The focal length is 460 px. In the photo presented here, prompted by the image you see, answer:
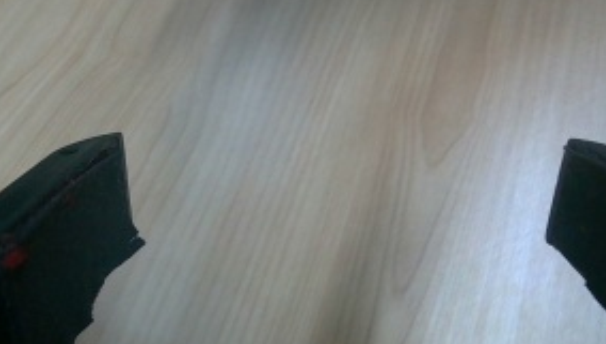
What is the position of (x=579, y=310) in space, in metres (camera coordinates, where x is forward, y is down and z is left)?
(0.183, 0.053, -0.106)

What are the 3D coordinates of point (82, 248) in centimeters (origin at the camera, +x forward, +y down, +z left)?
(7.2, 1.2, 3.4)

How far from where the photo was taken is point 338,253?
197mm

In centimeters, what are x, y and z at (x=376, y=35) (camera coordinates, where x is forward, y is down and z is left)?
(23.9, -7.2, -3.8)

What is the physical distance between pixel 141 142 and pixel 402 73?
13.2cm

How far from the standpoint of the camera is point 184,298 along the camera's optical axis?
0.195 m

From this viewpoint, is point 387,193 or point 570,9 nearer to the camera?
point 387,193

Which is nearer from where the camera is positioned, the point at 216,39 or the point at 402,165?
the point at 402,165

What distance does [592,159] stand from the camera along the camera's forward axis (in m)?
0.081

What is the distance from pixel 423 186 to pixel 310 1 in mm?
121

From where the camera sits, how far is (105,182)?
7.8 cm

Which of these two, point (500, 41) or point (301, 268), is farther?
point (500, 41)

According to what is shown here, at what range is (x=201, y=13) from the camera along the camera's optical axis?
252 millimetres

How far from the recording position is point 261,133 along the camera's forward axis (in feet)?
0.725

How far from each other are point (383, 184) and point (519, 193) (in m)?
0.058

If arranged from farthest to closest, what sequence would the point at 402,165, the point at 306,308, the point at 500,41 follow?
the point at 500,41 → the point at 402,165 → the point at 306,308

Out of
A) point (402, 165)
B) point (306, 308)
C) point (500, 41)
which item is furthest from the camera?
point (500, 41)

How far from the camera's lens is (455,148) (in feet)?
0.694

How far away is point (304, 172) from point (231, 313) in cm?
6.8

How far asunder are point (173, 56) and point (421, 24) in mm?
132

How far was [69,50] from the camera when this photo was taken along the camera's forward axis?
0.249 metres

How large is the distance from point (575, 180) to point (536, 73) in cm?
16.0

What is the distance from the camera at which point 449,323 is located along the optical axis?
0.184 meters
